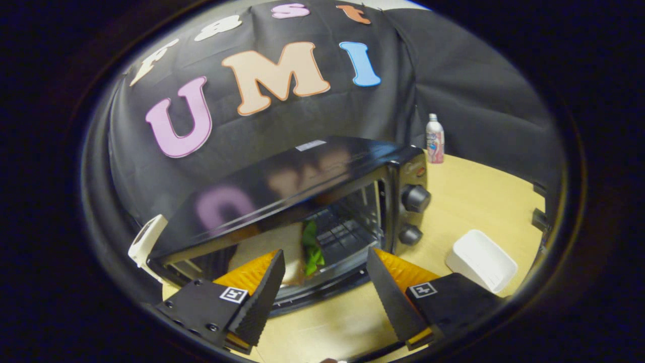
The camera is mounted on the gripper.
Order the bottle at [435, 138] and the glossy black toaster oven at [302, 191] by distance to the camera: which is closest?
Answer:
The glossy black toaster oven, by the look of it.
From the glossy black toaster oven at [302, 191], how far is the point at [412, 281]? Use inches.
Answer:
Around 4.4 in.
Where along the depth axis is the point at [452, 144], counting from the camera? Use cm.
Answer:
It's roughly 75.8 cm from the lens.
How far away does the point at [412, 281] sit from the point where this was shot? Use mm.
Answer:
Looks like 77 mm.
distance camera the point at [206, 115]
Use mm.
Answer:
It's 417 mm away.
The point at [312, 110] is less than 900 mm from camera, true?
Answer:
Yep
